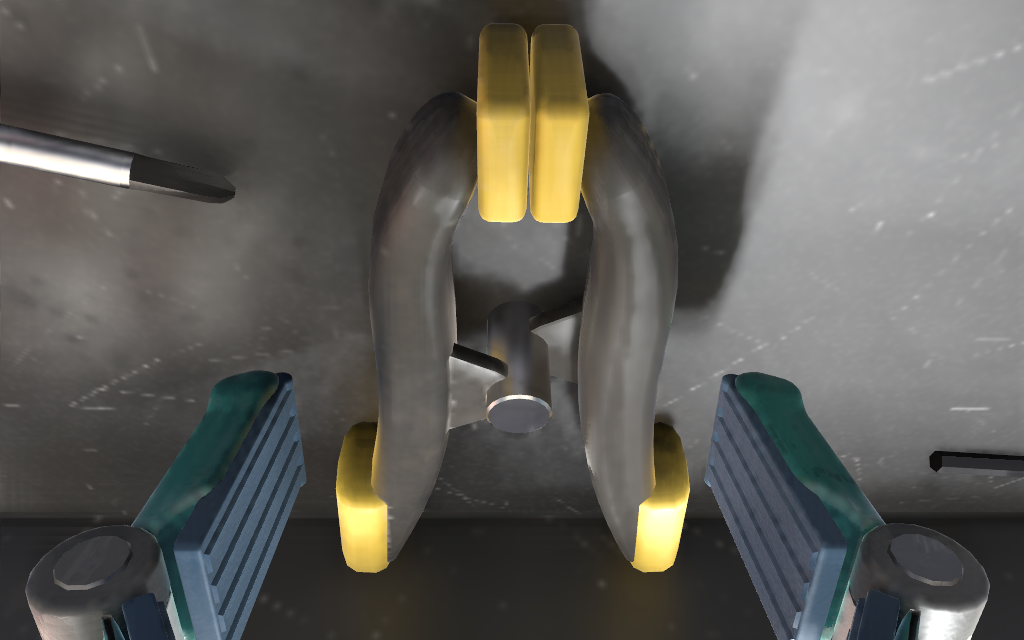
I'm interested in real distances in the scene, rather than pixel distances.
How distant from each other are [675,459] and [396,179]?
107 mm

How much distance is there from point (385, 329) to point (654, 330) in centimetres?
4.6

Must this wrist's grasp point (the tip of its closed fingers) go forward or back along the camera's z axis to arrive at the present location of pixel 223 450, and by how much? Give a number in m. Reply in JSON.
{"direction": "back", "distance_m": 0.023}

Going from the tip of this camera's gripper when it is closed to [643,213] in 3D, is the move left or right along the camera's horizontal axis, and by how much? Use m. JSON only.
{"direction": "right", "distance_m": 0.020}

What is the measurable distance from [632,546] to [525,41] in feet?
0.45

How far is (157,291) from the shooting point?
152 millimetres

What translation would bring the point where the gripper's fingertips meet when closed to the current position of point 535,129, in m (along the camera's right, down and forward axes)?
(0.004, -0.048, -0.038)

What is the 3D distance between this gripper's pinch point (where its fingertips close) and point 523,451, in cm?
6.5

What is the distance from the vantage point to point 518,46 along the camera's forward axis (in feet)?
0.34

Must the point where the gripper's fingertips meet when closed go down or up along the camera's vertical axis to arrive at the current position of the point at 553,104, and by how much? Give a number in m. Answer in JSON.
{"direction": "up", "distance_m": 0.051}

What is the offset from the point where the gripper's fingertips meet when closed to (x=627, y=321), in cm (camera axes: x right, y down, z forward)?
(2.0, -2.3, -0.9)

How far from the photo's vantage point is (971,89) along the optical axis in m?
0.12

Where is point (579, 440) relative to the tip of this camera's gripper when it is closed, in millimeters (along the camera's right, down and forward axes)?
(19, 9, 60)

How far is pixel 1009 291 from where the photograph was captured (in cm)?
15.5

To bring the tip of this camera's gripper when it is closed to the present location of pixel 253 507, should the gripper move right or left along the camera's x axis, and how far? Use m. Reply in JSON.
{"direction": "left", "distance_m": 0.039}

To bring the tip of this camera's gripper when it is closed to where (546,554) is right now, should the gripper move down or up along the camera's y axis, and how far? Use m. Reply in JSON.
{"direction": "down", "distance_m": 0.045}

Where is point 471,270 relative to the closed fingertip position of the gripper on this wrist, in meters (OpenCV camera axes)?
(-0.008, -0.033, 0.015)

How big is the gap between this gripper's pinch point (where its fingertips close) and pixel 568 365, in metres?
0.03

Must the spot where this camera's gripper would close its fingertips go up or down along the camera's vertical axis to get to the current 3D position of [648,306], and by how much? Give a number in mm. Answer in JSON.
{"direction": "up", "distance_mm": 26}

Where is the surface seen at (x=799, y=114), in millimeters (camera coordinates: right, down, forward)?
(48, -34, 123)
